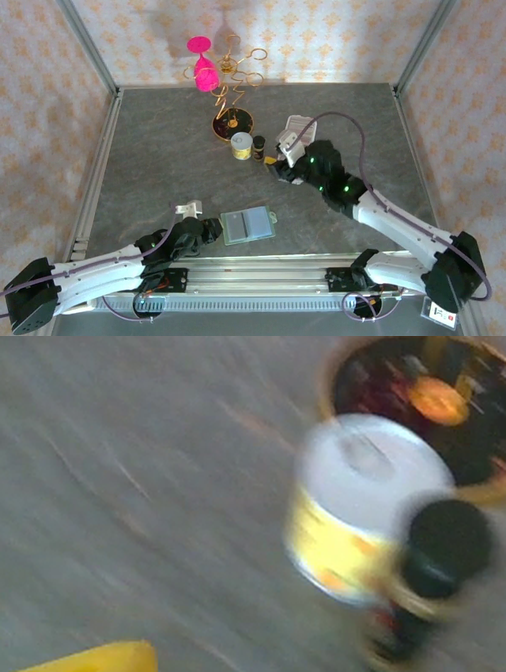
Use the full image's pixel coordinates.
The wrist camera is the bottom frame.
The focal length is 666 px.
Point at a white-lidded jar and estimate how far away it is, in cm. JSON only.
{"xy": [362, 499], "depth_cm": 32.6}
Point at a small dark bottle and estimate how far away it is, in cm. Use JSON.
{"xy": [428, 576], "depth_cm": 26.2}
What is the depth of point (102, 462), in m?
0.39
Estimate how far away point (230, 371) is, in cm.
45.9
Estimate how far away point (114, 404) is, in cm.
42.3
